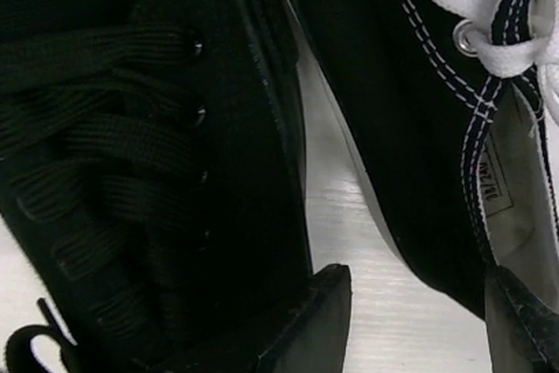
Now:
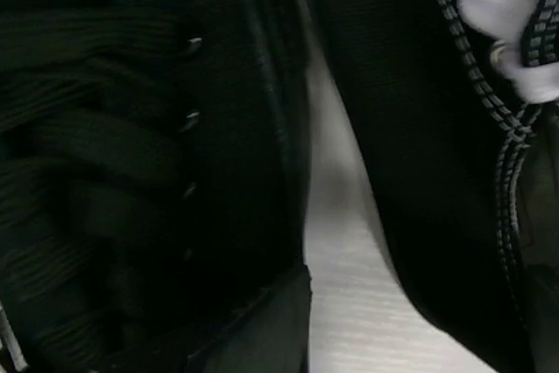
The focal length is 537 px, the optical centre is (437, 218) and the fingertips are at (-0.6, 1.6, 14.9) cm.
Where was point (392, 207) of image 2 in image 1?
[381, 180]
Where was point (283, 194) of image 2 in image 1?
[285, 175]
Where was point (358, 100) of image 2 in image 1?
[343, 86]
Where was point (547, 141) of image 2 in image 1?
[516, 108]
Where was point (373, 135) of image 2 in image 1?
[359, 118]
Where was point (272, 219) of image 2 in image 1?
[276, 197]
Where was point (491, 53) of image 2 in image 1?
[457, 39]
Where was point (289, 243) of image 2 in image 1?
[293, 217]
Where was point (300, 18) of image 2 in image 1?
[287, 17]
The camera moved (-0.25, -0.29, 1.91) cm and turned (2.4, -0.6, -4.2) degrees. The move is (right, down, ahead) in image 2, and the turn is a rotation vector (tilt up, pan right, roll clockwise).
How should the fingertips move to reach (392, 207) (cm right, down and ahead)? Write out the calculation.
Match in image 1: (381, 180)
Lens distortion: small
Without the rotation = (381, 180) rotated by (-2.4, 0.6, 4.2) degrees = (389, 199)
Disparity in y = 199 - 207 = -8 px, too small to triangulate
Estimated depth ≈ 14.9 cm
Right of the camera = (x - centre x) * depth / focal length = (392 - 437) * 14.9 / 537 = -1.2 cm
Down from the camera = (y - centre y) * depth / focal length = (207 - 218) * 14.9 / 537 = -0.3 cm
Offset = (right, down, depth) - fingertips = (-1.2, -0.3, 14.9) - (-0.6, 1.6, 14.9) = (-0.6, -1.9, 0.0) cm
Between the fingers? maybe
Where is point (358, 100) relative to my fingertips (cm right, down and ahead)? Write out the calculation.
Match in image 1: (343, 86)
Lens distortion: small
Without the rotation = (343, 86) rotated by (-2.4, 0.6, 4.2) degrees = (359, 104)
Disparity in y = 104 - 100 = 4 px, too small to triangulate
Estimated depth ≈ 13.5 cm
Right of the camera = (x - centre x) * depth / focal length = (358 - 437) * 13.5 / 537 = -2.0 cm
Down from the camera = (y - centre y) * depth / focal length = (100 - 218) * 13.5 / 537 = -3.0 cm
Offset = (right, down, depth) - fingertips = (-2.0, -3.0, 13.5) - (-0.6, 1.6, 14.9) = (-1.4, -4.6, -1.4) cm
Between the fingers? no
